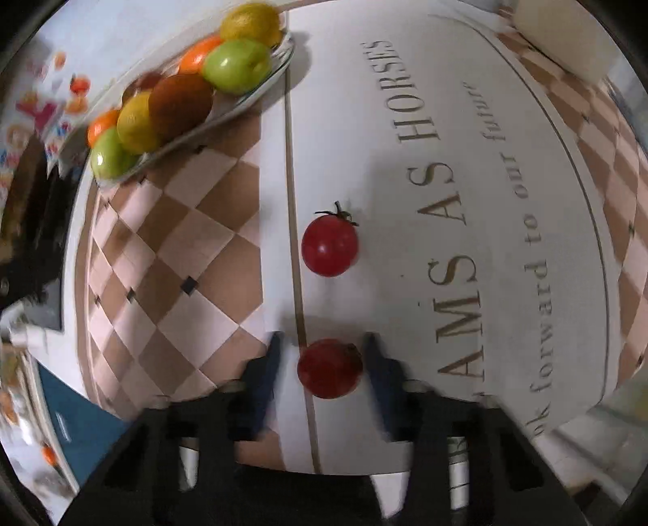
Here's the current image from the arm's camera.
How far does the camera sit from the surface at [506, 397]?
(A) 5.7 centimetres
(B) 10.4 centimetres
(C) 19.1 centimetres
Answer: B
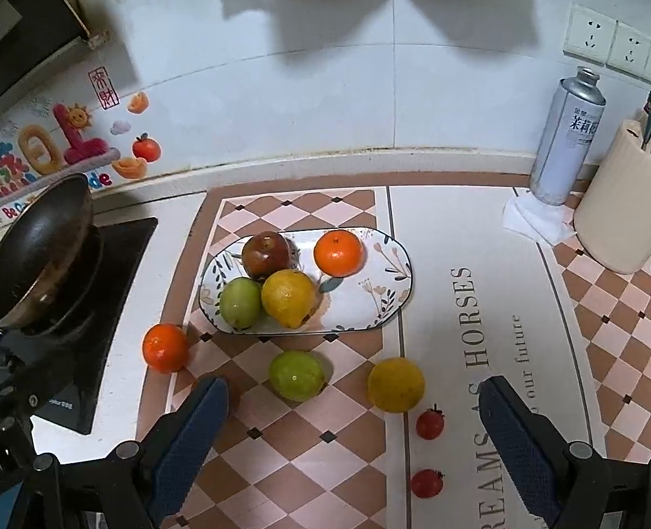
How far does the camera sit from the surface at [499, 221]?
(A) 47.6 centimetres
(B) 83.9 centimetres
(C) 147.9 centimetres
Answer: A
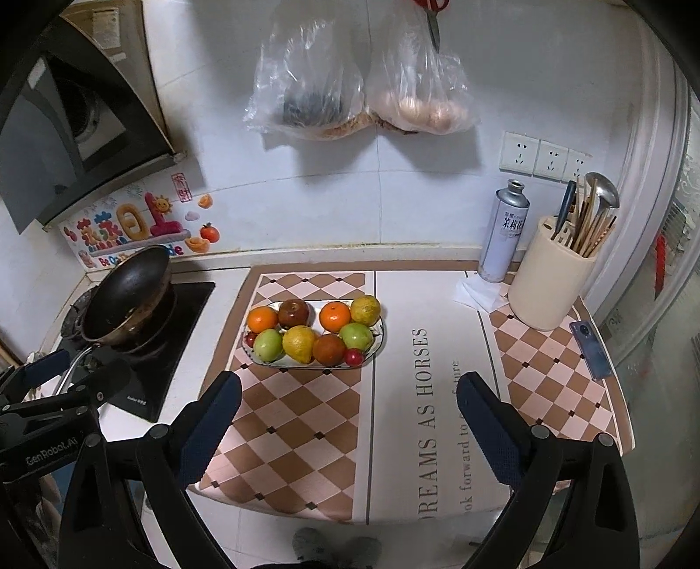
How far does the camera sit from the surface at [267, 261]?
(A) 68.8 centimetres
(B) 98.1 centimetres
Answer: A
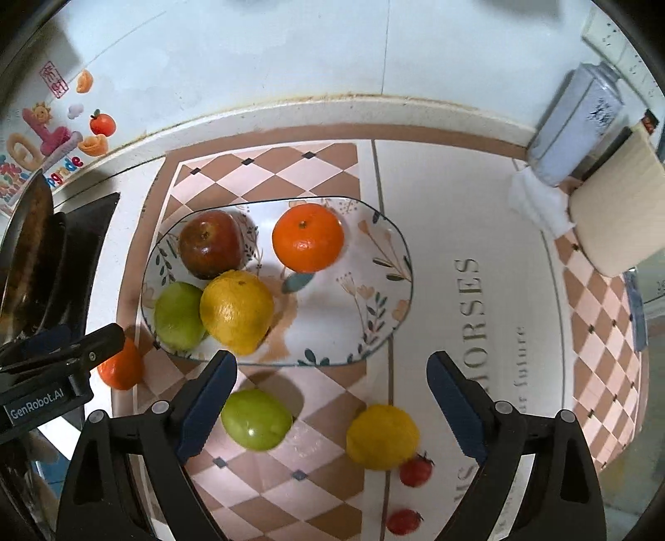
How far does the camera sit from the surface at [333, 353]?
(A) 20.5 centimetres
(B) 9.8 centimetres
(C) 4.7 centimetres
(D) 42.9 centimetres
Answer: A
